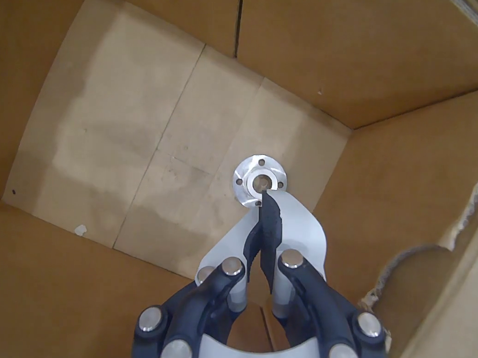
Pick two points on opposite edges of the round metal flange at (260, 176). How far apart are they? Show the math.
Actual size ≈ 5.5 cm
Edge pixels: (234, 193), (280, 165)
Size in pixels = √((280 - 234)² + (193 - 165)²) = 54 px
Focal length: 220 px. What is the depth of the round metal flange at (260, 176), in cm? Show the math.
Distance from the camera = focal length × actual size / size in pixels = 220 × 5.5 / 54 = 22.4 cm
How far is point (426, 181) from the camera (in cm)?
12.2
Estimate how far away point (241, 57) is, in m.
0.199
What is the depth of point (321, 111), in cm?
22.9
